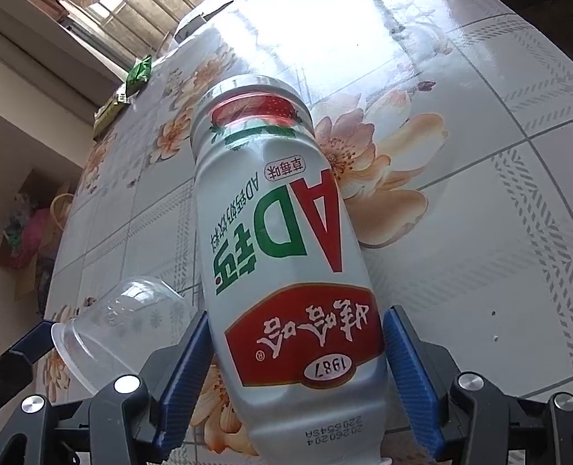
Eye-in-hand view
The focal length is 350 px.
I wonder if the spot at pixel (439, 411) is further away from the camera than the spot at pixel (395, 54).
No.
I want to know how far the white plastic drink bottle at (285, 277) is from the camera. Round it. Reply in plain English.
Measured from the camera, the white plastic drink bottle at (285, 277) is 10 cm away.
Has the spot at pixel (194, 231) got more than 30 cm of space between it and the camera?
No.
